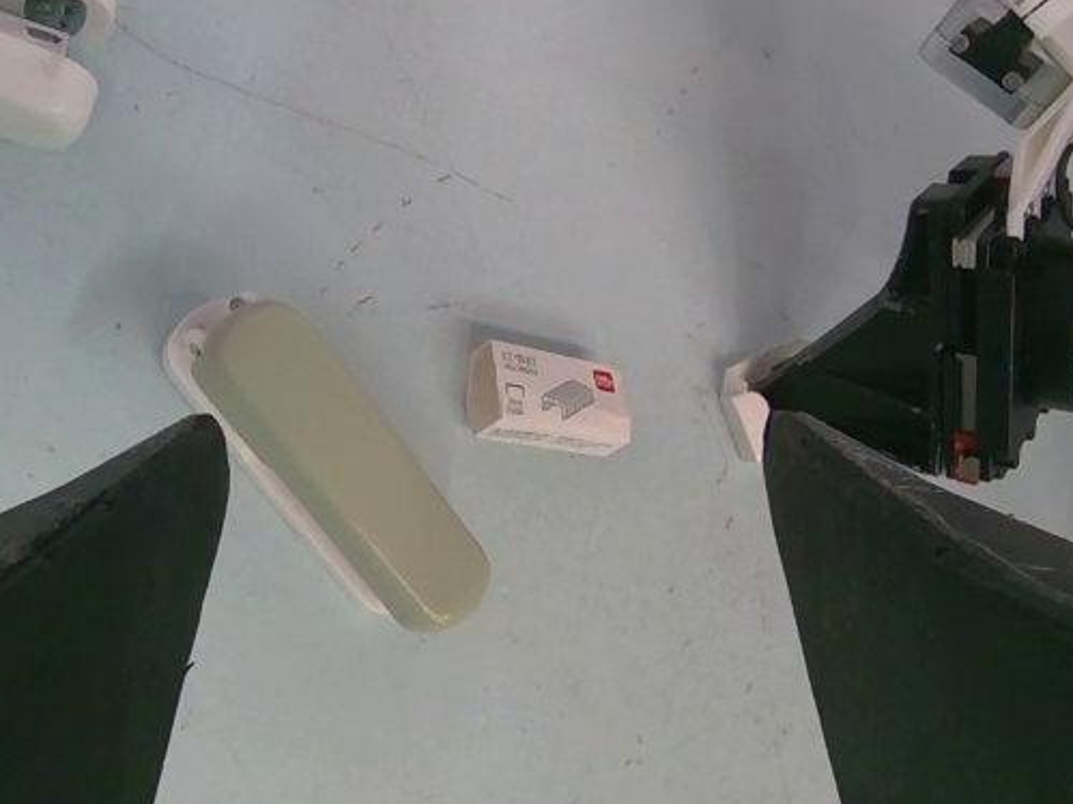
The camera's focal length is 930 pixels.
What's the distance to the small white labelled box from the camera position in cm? about 30.5 centimeters
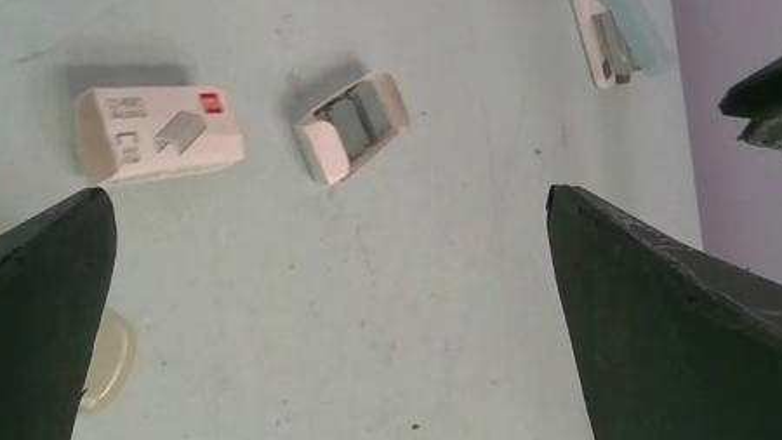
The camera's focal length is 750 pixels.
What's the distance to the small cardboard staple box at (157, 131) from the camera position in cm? about 24.7 centimeters
